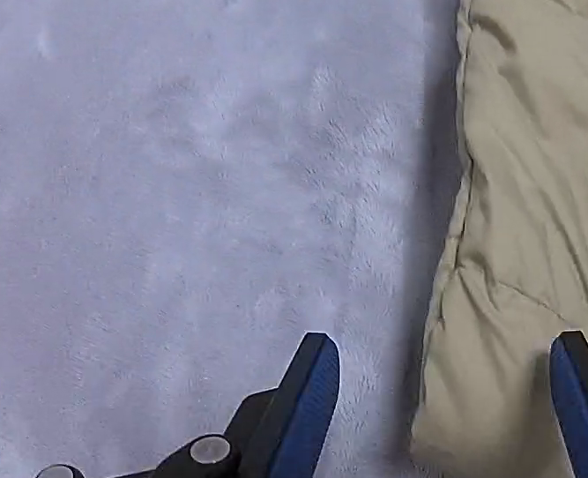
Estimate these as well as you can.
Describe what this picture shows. A gripper's two dark-and-blue fingers are over a soft lavender surface, with a puffy khaki fabric item lying along the right side.
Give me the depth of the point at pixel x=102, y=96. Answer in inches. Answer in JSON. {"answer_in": 9.5}
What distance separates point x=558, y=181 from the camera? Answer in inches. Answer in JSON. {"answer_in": 6.1}
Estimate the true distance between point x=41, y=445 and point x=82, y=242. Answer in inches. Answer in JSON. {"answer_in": 3.4}
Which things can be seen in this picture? A fuzzy pale purple cloth, a tan padded fabric item and two gripper fingers are in view.
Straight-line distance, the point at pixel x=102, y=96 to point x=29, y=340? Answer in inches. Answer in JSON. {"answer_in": 4.4}
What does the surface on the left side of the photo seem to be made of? It seems to be made of a soft, plush fabric with a short fuzzy pile.
